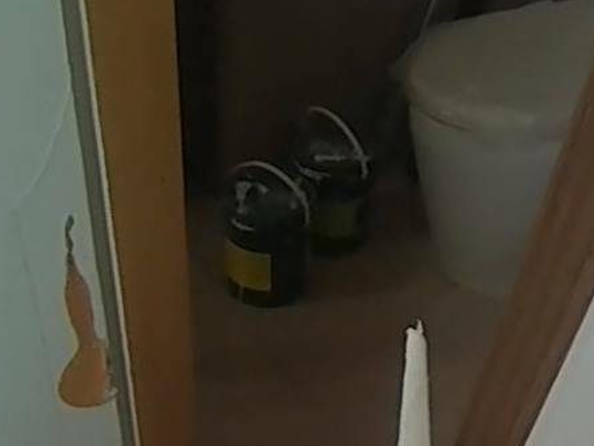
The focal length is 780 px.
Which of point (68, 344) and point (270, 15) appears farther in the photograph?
point (270, 15)

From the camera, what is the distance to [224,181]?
58.26 inches

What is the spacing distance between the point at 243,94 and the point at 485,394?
4.052 feet

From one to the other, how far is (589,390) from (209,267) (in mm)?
1316

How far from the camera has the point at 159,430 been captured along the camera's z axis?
1.845ft

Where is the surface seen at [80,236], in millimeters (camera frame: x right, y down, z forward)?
(-118, 7, 421)

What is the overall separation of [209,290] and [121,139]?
3.652ft

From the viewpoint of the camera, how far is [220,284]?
1512mm

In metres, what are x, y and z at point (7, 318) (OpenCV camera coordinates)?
(-0.158, 0.052, 0.421)

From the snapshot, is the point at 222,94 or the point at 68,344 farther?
the point at 222,94

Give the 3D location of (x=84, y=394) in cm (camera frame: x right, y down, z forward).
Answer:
(-13.2, 10.6, 48.0)

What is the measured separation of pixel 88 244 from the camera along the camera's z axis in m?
0.426

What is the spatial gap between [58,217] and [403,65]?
1.117 meters

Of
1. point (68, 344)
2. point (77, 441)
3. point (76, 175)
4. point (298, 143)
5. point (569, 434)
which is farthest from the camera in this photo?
point (298, 143)

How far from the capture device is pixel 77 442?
1.635 ft

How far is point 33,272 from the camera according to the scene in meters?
0.417

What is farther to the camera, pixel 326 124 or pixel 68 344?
pixel 326 124

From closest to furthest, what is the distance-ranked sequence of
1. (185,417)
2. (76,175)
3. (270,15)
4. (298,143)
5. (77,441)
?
(76,175) → (77,441) → (185,417) → (270,15) → (298,143)

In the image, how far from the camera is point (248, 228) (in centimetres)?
140.0

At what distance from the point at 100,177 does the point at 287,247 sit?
1.025 meters

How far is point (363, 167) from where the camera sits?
151.3 cm

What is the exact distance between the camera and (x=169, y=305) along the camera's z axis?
1.613ft

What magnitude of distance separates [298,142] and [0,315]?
115.6 centimetres
